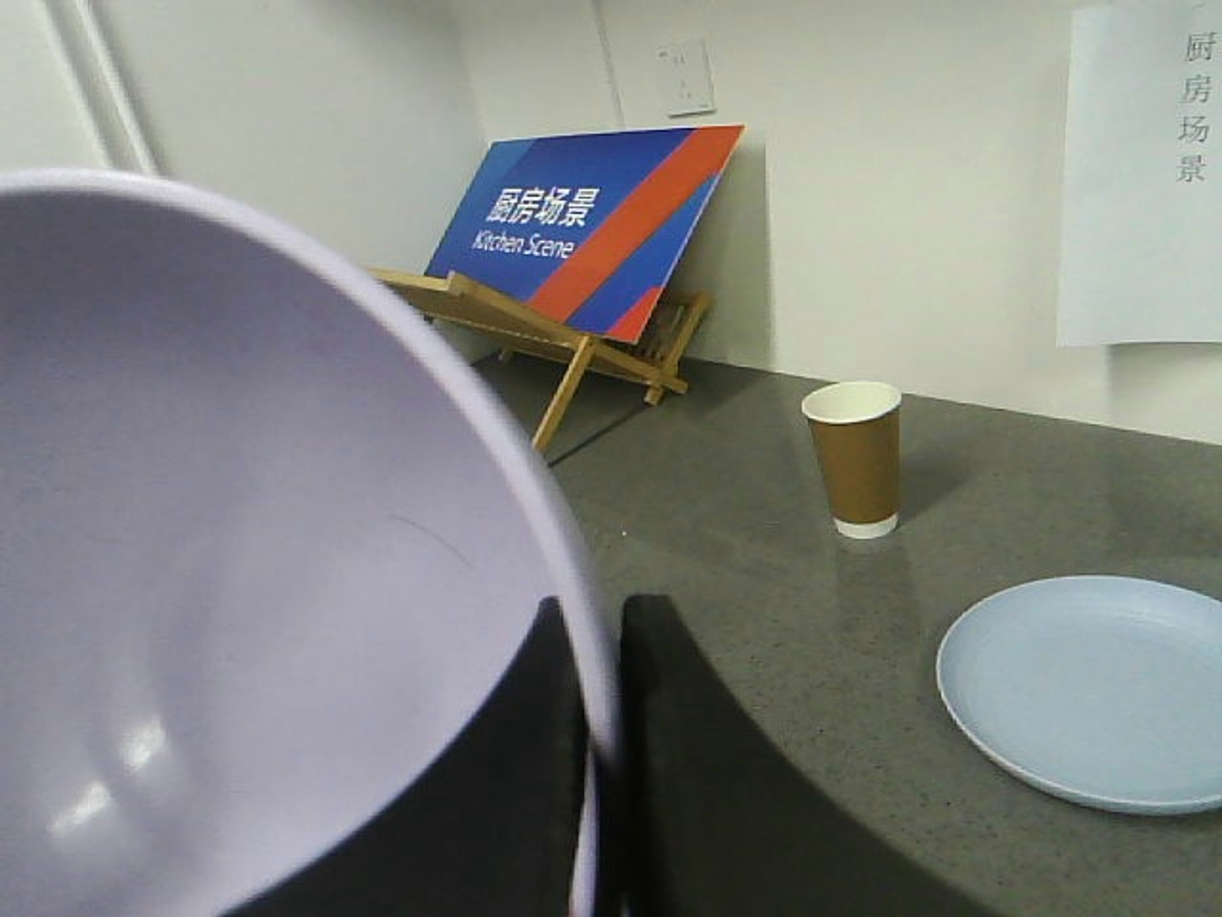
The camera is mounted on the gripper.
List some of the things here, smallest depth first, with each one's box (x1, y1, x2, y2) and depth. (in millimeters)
1. light blue plate: [938, 577, 1222, 814], 663 mm
2. brown paper cup: [802, 382, 901, 539], 856 mm
3. white paper sheet: [1058, 0, 1222, 346], 862 mm
4. wooden stand: [370, 269, 710, 451], 1151 mm
5. white wall switch: [655, 38, 716, 117], 1242 mm
6. blue and red sign: [426, 126, 743, 342], 1297 mm

